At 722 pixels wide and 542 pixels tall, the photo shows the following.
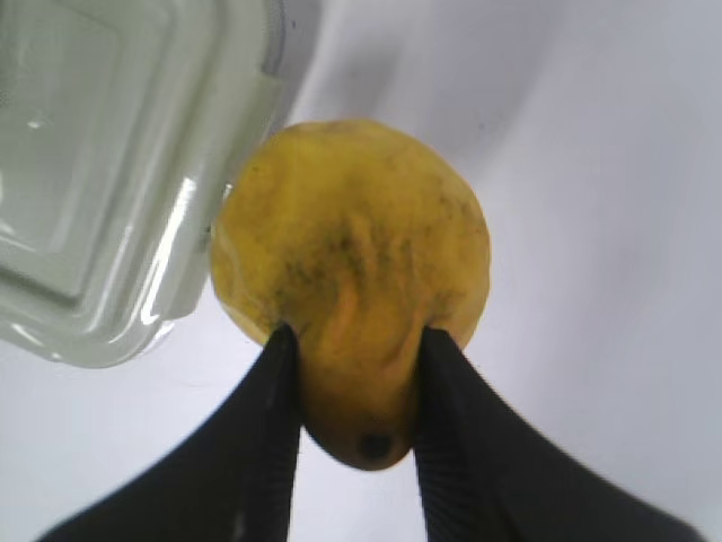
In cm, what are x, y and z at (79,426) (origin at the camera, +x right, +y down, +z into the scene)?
(-12.9, 8.0, 25.4)

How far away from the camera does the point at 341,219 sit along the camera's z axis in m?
0.12

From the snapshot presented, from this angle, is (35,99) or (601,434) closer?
(35,99)

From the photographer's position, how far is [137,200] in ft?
0.54

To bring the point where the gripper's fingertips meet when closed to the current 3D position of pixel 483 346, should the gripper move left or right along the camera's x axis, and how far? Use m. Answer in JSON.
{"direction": "right", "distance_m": 0.052}

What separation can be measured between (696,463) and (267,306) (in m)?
0.22

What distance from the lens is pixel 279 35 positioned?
0.674 feet

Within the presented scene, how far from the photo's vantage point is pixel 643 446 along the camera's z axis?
0.24m

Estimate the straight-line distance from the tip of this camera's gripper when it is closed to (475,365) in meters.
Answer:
0.13

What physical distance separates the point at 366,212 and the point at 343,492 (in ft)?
0.60

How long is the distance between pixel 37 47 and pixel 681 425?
0.898 ft

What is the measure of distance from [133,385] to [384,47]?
0.18 metres

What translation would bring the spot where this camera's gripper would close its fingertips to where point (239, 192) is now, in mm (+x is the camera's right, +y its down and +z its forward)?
(-28, -39, 11)

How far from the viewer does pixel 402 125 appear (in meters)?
0.21

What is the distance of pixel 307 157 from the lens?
12.7 cm

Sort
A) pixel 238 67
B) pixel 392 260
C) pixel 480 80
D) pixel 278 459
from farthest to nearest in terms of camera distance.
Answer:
1. pixel 480 80
2. pixel 238 67
3. pixel 392 260
4. pixel 278 459

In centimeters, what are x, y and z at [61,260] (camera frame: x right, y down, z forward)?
(-9.2, 0.3, 17.1)

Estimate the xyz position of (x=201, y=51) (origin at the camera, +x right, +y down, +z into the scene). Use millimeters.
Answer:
(-44, -54, 151)

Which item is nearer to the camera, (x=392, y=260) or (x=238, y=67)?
(x=392, y=260)

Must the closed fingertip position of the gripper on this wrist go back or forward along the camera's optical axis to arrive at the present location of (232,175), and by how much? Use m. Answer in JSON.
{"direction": "forward", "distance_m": 0.047}

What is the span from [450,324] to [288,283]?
0.04 metres

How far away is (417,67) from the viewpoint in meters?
0.21

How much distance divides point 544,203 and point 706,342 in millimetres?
90

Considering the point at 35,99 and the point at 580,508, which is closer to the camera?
the point at 580,508

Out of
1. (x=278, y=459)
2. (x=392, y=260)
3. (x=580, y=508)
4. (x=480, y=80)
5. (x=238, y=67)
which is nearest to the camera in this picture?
(x=580, y=508)

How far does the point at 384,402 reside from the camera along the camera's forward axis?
10.2 cm

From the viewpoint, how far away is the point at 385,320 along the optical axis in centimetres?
10.7
